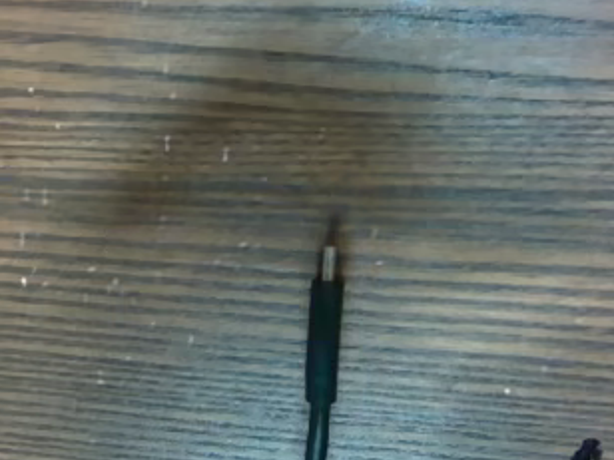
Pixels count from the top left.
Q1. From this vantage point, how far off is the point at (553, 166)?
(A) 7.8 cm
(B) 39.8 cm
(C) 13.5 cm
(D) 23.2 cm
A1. (C) 13.5 cm

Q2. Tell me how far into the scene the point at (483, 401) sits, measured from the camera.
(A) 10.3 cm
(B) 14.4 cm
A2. (B) 14.4 cm

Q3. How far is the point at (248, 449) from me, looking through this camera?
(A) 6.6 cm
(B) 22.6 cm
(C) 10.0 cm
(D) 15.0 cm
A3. (D) 15.0 cm

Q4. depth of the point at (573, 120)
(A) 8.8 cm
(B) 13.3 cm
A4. (B) 13.3 cm

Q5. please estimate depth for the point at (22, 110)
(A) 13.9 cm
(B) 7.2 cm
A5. (A) 13.9 cm

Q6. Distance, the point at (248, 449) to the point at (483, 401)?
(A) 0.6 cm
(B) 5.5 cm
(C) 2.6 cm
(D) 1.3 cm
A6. (B) 5.5 cm

